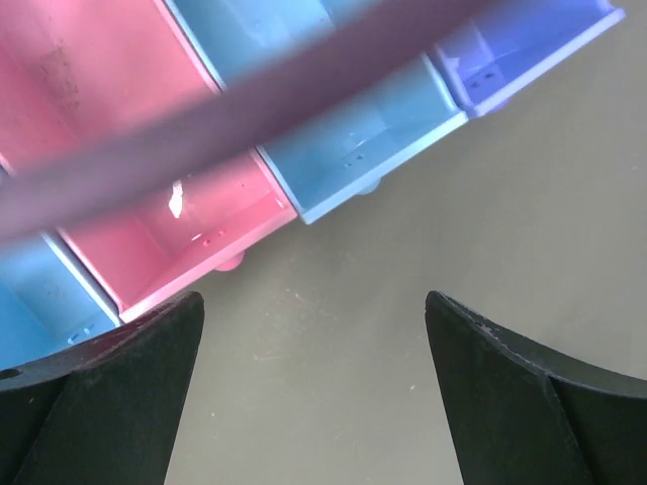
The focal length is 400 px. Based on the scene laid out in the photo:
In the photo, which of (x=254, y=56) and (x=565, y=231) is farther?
(x=565, y=231)

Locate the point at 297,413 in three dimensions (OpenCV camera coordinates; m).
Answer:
(-0.016, 0.105, 0.246)

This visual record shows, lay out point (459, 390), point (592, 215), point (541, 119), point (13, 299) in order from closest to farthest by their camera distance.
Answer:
point (459, 390), point (13, 299), point (541, 119), point (592, 215)

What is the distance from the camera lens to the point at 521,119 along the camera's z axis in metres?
0.24

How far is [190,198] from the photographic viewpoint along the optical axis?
8.14 inches

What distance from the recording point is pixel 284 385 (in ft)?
0.79

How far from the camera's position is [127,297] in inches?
5.79

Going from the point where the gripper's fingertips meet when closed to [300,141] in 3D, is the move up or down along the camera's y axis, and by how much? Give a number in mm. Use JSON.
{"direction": "up", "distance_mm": 76}

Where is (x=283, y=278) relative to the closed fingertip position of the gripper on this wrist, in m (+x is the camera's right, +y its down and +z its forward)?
(-0.019, -0.002, 0.078)

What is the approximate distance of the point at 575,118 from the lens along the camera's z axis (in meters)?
0.24

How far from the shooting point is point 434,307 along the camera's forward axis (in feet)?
0.46

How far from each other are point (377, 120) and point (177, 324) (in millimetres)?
153

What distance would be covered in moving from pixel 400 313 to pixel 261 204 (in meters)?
0.11

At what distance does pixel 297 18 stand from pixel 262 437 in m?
0.24

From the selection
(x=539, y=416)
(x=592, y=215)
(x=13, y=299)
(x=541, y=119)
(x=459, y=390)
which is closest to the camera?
(x=539, y=416)

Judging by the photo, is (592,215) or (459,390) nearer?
(459,390)

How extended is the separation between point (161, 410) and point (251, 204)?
0.404 feet

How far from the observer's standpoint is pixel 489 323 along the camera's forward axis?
10.9cm

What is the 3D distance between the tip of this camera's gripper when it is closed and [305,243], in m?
0.08

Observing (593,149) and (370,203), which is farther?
(593,149)

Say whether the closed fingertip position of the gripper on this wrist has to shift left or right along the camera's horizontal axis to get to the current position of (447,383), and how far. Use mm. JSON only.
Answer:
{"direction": "right", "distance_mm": 43}

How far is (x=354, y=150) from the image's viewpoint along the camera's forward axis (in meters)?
0.22

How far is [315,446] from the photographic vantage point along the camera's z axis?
0.25 metres

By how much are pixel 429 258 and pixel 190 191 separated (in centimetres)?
14.3

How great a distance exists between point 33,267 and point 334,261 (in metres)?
0.16

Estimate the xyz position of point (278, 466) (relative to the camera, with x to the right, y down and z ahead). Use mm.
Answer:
(-29, 141, 251)

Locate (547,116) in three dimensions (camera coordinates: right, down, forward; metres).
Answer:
(0.136, -0.079, 0.239)
